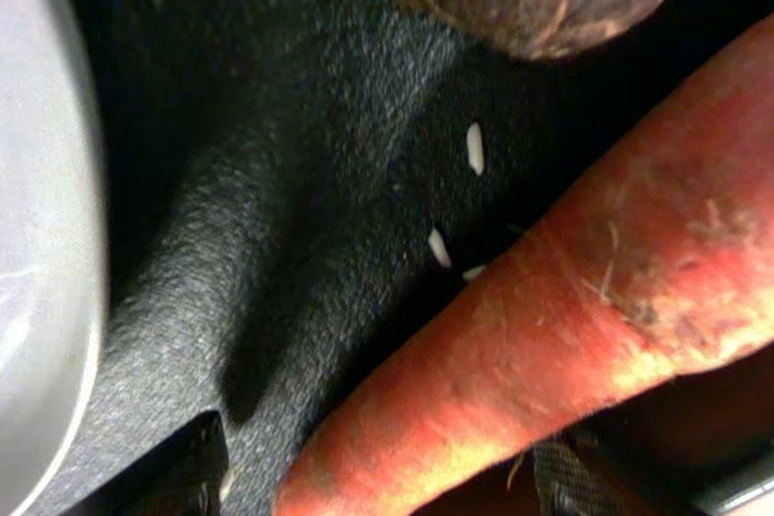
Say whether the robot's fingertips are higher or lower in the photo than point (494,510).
higher
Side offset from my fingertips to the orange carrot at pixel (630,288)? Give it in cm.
right by 2.8 cm
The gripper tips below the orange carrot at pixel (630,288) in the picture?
yes
